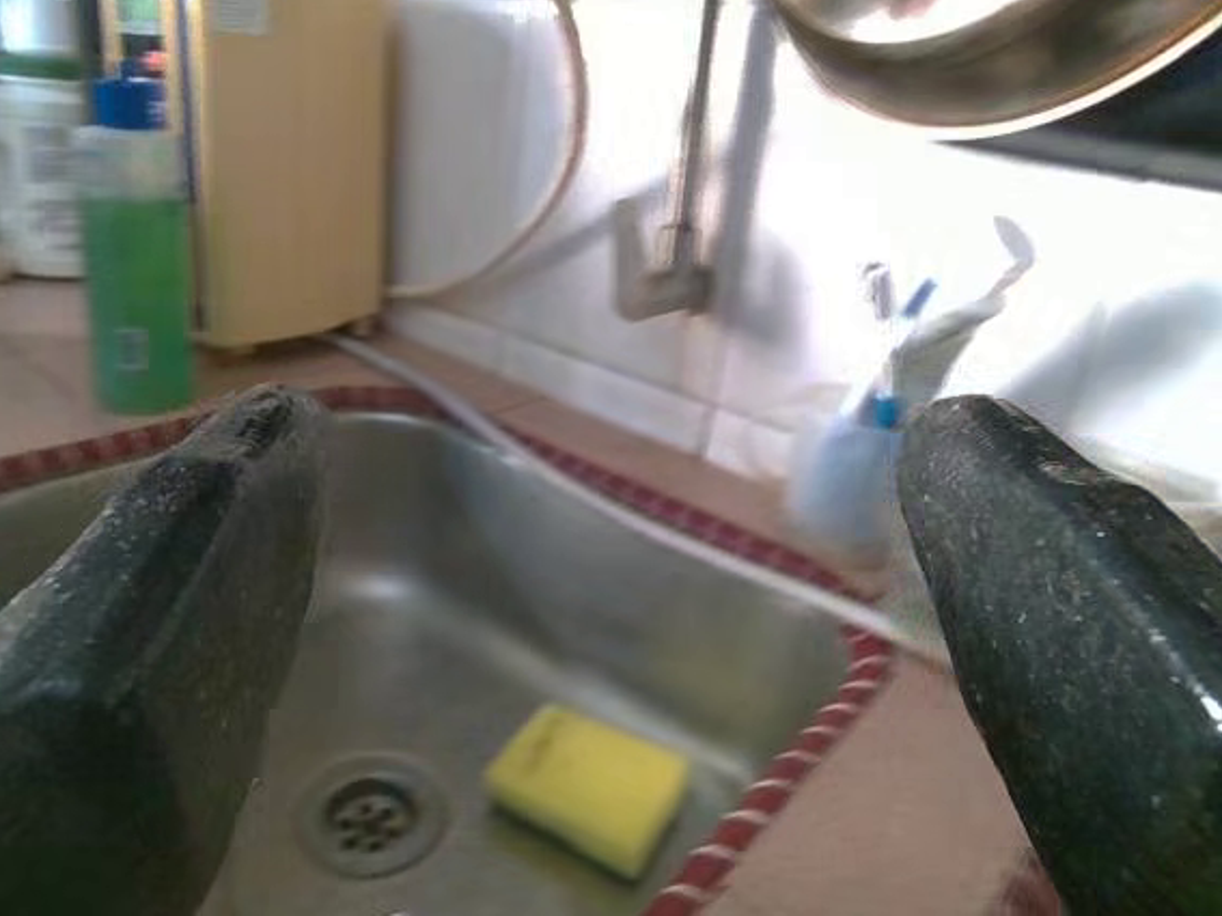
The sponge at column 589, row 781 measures 10.0 cm across.
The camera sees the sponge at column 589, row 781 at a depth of 47.1 cm.
